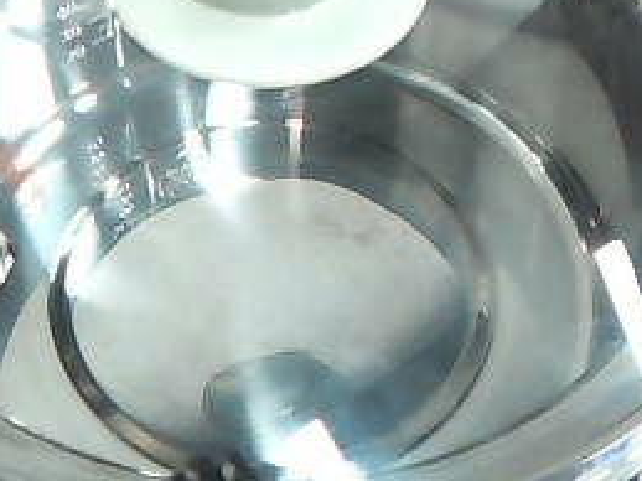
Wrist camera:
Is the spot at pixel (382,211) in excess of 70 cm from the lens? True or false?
False.

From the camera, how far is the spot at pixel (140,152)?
Around 34 cm.

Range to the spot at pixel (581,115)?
Around 31 cm.

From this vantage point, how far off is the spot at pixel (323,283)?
Around 35 cm.

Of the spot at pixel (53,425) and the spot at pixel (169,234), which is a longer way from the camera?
The spot at pixel (169,234).

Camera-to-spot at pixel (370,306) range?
Around 34 cm.

